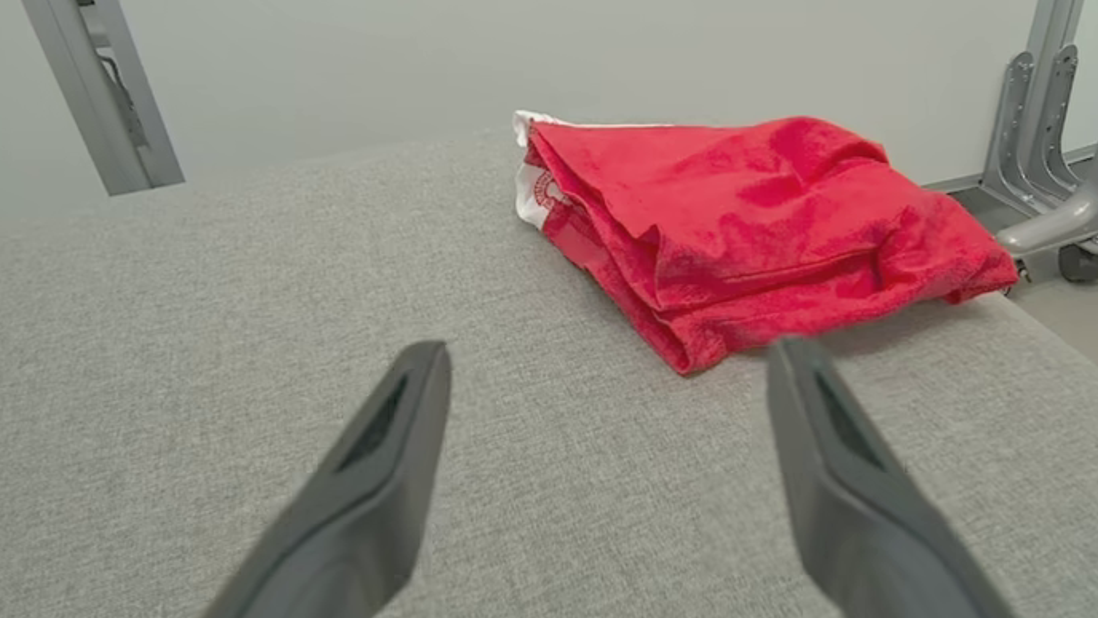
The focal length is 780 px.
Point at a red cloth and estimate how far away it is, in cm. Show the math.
Pixel: (750, 232)
Edge pixels: (559, 247), (997, 244)
Span in the image = sqrt((997 - 559)^2 + (247 - 244)^2) = 438 px
True span: about 18.2 cm
Depth = focal length * true span / span in the image = 780 * 18.2 / 438 = 32.4 cm
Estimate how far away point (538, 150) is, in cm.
36.3
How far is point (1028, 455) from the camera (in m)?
0.259
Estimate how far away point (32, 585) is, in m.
0.221
